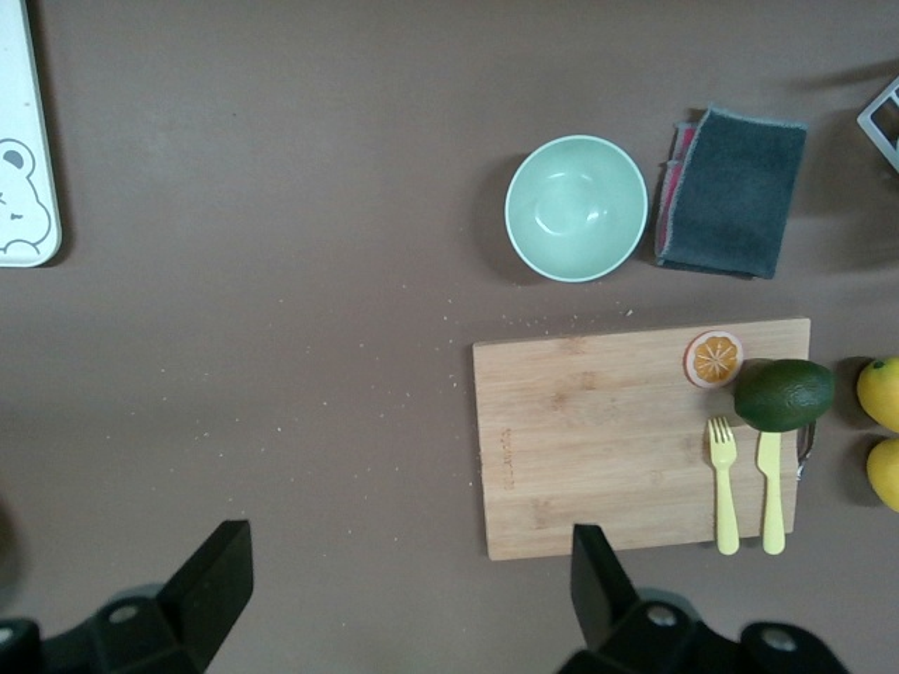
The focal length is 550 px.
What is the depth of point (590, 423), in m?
0.539
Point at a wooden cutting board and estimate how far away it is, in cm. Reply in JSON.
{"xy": [592, 421], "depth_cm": 53.9}
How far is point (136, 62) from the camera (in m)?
0.465
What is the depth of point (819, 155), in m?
0.496
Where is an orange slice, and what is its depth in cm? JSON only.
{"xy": [712, 358], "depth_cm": 52.3}
